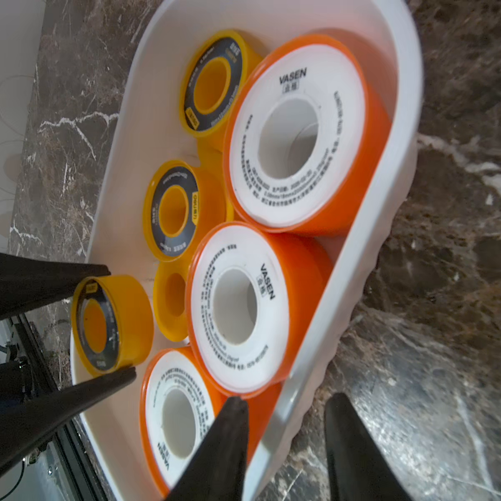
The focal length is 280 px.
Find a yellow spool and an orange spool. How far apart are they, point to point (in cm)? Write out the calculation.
Yellow spool: at (221, 65), depth: about 15.1 cm
Orange spool: at (257, 277), depth: about 11.8 cm
Difference in the image plane: about 10.6 cm
Depth difference = 15.1 - 11.8 = 3.3 cm
Straight-line distance = sqrt(difference in the image plane^2 + depth difference^2) = sqrt(10.6^2 + 3.3^2) = 11.1 cm
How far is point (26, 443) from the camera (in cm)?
11.5
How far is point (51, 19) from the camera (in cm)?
44.0
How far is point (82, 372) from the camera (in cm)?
18.5
